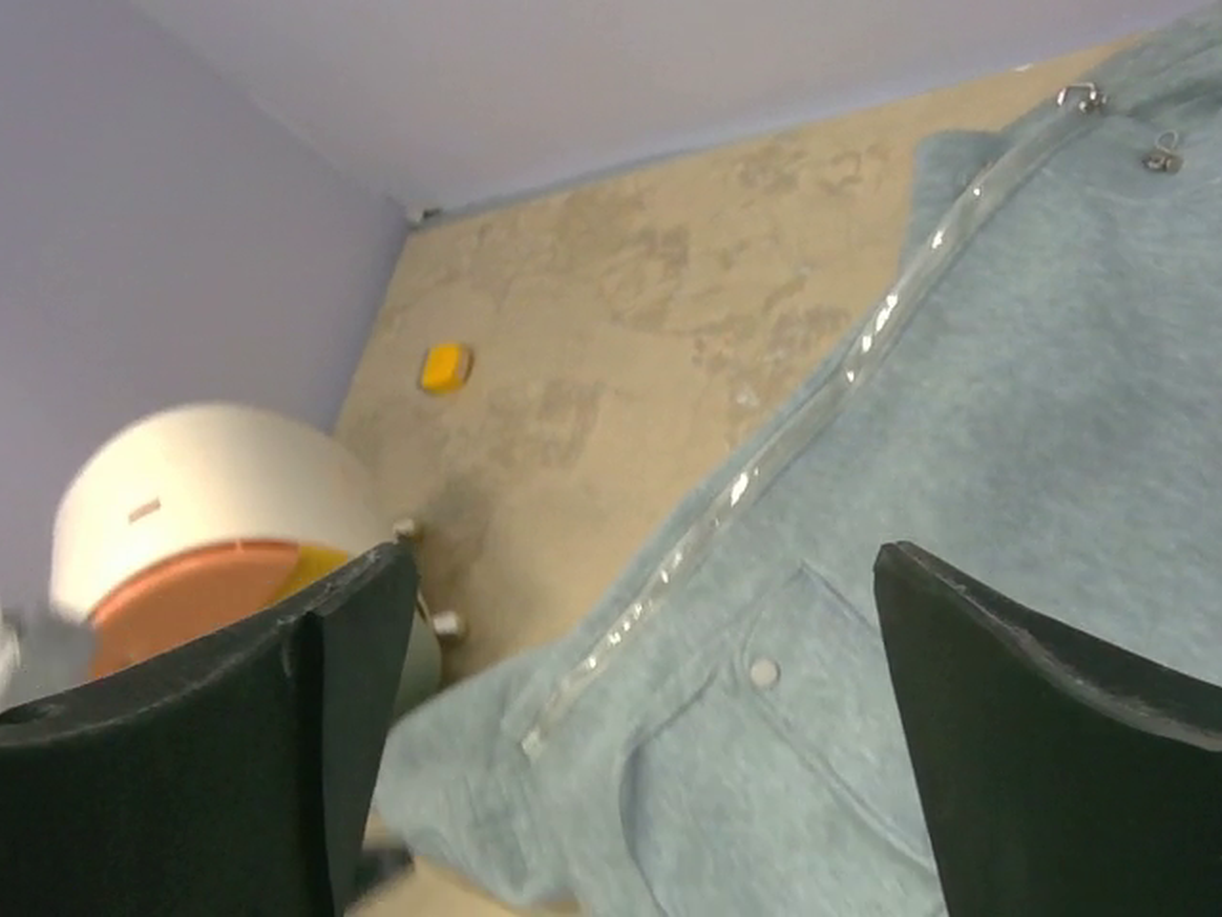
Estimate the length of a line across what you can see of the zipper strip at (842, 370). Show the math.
True size ≈ 52.9 cm
Endpoints: (521, 740), (1091, 84)
Size in pixels = √((1091 - 521)² + (740 - 84)²) = 869 px
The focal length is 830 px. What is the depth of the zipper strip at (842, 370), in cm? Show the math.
Distance = focal length × true size / size in pixels = 830 × 52.9 / 869 = 50.5 cm
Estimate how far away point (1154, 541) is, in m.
0.37
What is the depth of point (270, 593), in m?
0.52
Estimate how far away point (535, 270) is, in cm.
79.9
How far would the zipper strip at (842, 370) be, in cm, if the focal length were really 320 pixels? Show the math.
Distance = focal length × true size / size in pixels = 320 × 52.9 / 869 = 19.5 cm
